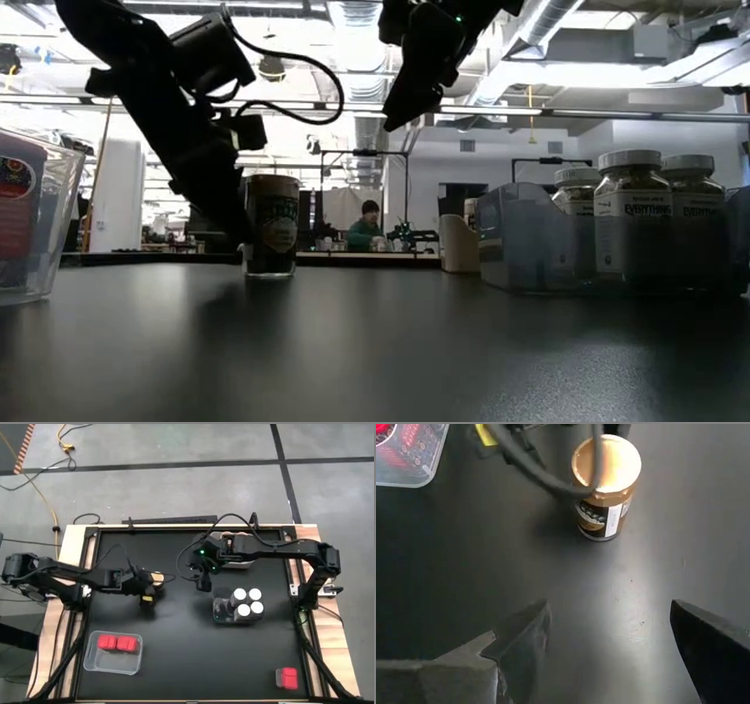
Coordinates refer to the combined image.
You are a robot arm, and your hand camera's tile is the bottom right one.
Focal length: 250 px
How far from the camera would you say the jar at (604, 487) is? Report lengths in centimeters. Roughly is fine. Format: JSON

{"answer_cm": 20}

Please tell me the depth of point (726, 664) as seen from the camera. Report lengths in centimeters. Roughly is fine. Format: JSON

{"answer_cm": 6}

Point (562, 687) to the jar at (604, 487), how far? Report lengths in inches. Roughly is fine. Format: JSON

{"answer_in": 8}

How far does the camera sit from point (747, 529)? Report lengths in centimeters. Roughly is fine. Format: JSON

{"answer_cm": 29}

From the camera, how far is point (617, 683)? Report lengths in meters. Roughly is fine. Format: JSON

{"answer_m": 0.26}

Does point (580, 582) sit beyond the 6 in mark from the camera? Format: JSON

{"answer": true}

